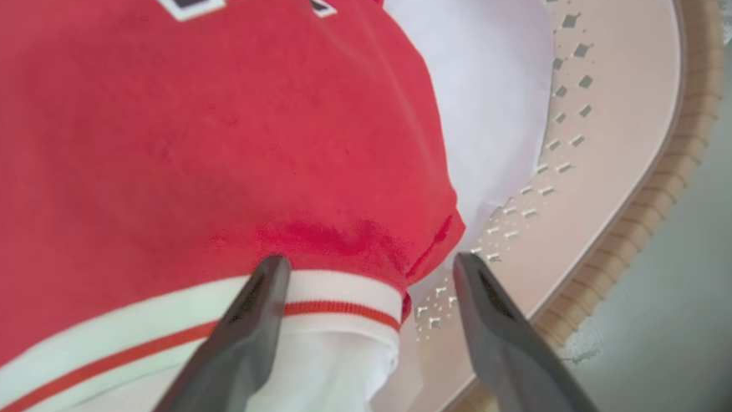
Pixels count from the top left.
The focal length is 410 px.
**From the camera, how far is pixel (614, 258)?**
4.5 inches.

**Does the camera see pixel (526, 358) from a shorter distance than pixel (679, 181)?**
yes

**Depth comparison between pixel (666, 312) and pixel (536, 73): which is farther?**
Probably pixel (666, 312).

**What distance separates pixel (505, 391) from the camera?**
The camera is 2.8 inches from pixel (505, 391).

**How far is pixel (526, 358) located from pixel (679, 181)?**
Roughly 3.4 inches.

